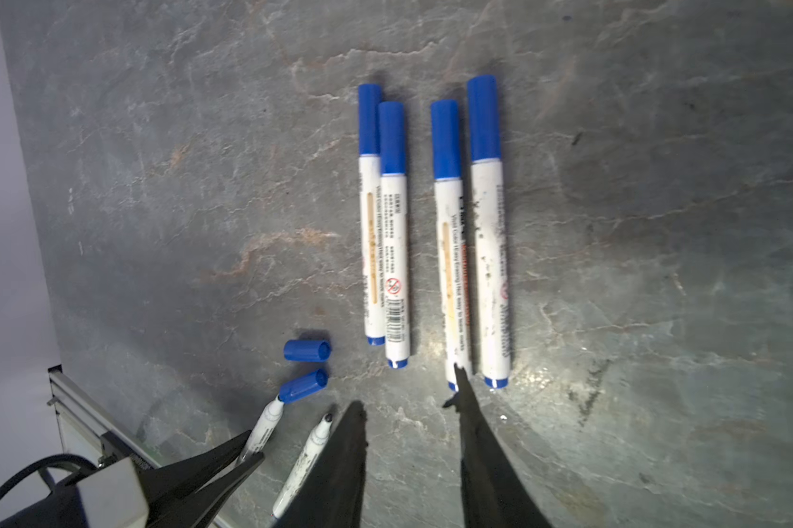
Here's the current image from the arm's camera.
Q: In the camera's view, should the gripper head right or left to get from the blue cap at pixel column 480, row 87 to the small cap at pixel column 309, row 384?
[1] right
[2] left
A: 2
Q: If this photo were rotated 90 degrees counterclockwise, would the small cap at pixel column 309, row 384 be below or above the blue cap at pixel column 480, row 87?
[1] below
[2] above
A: 1
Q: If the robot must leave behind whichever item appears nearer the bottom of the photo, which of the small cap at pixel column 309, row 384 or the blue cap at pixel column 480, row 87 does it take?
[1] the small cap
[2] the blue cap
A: 2
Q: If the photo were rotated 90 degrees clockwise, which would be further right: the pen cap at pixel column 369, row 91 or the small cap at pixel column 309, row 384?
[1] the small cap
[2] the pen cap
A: 2
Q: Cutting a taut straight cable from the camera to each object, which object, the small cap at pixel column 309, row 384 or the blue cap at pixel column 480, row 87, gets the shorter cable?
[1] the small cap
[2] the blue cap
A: 2
